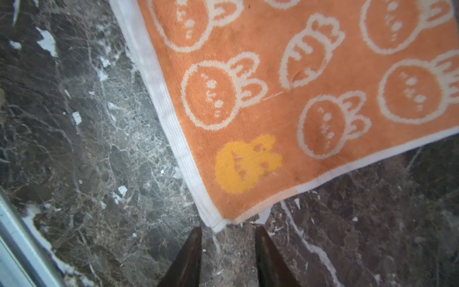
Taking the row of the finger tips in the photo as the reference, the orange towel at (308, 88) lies above it.
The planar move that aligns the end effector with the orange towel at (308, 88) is 7 cm right and 7 cm up.
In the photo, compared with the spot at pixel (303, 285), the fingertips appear higher.
